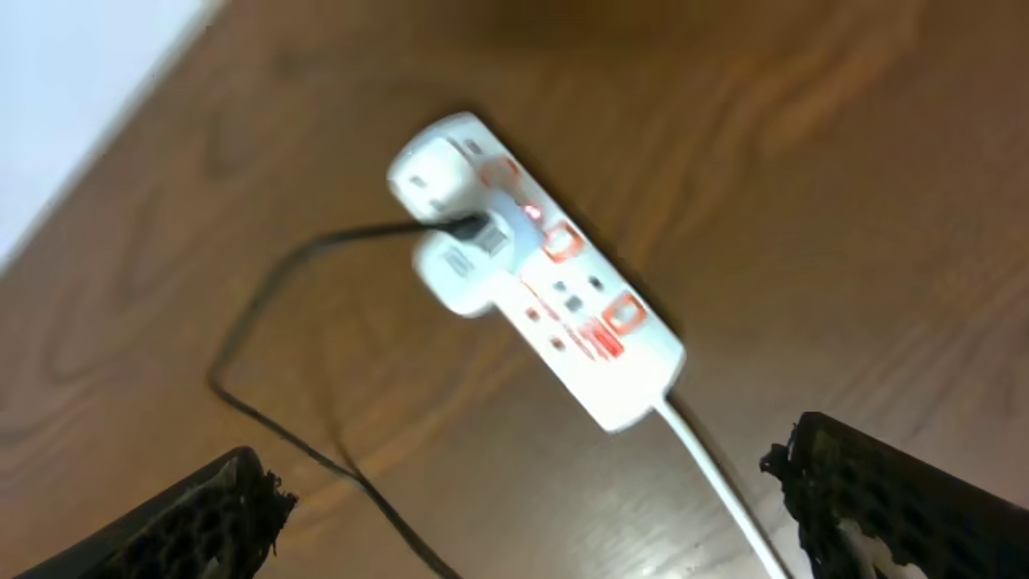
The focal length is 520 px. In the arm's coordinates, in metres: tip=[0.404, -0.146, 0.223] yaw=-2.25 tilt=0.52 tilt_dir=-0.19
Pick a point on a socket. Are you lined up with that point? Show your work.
Socket: pixel (555, 287)
Going straight down, the gripper lands at: (605, 358)
Offset right in the picture ≈ -0.028 m
Offset up in the picture ≈ 0.040 m
Picture right, in the arm's axes = (cos(yaw), sin(yaw)) = (cos(-2.25), sin(-2.25)) = (-0.628, -0.778)
Picture up, in the arm's axes = (-sin(yaw), cos(yaw)) = (0.778, -0.628)
Move = offset right · picture right + offset up · picture up = -0.028 · (-0.628, -0.778) + 0.040 · (0.778, -0.628) = (0.049, -0.003) m
Goal = tip + move = (0.404, -0.146) + (0.049, -0.003) = (0.453, -0.149) m
Length of the move = √(0.049² + (-0.003)²) = 0.049 m
Lined up (within 0.02 m)? 0.049 ≥ 0.02, so no
